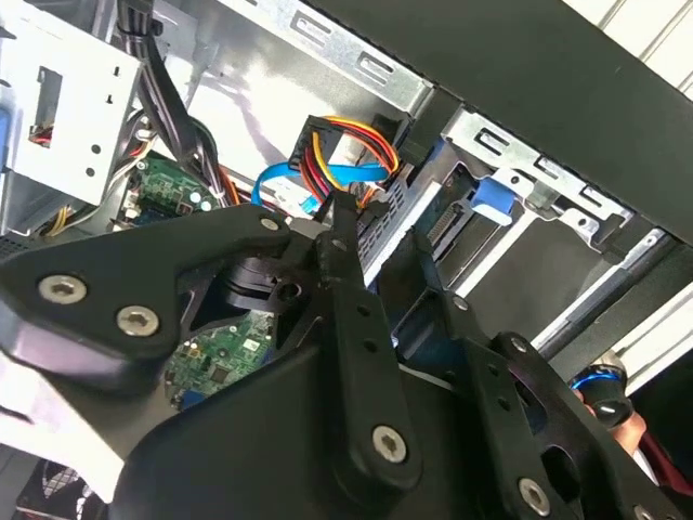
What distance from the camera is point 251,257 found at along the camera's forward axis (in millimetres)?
102

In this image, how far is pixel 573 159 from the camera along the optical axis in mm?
143

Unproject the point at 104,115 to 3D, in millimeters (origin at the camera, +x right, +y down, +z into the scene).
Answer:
(-84, -50, 148)

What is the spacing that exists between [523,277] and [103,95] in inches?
8.86

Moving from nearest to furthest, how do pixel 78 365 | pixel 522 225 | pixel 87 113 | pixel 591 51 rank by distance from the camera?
pixel 78 365 < pixel 591 51 < pixel 87 113 < pixel 522 225

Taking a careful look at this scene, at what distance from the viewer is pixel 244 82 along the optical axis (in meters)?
0.295

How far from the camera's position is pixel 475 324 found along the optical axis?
0.116m

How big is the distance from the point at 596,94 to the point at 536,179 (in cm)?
4.2

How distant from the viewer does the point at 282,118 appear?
1.013 ft

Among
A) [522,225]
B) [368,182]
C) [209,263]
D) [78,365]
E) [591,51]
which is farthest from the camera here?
[368,182]

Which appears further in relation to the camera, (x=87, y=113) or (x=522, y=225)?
(x=522, y=225)

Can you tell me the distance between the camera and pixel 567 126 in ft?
0.450

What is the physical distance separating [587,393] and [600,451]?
0.376m

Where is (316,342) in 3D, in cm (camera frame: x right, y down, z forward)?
(-0.5, 1.7, 8.5)

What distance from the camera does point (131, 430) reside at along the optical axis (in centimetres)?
6.2

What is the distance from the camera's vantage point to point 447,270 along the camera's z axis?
0.192 m

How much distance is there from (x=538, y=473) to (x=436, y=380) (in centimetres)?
2.7

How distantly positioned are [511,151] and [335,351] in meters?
0.105

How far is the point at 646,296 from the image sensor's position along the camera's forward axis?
0.172 meters

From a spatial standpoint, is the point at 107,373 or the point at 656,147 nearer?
the point at 107,373

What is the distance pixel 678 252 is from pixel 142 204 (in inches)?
12.71

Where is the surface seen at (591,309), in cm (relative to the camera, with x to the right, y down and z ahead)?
(10.6, 2.2, 18.3)

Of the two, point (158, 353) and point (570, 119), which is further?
point (570, 119)
